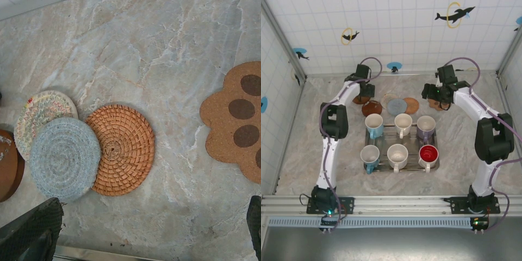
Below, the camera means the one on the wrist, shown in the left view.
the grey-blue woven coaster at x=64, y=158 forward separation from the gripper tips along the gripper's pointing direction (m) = 0.149
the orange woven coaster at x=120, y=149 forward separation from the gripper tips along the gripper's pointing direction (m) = 0.142
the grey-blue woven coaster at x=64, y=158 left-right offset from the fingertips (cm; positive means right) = -11.0
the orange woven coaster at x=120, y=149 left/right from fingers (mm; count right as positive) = -39
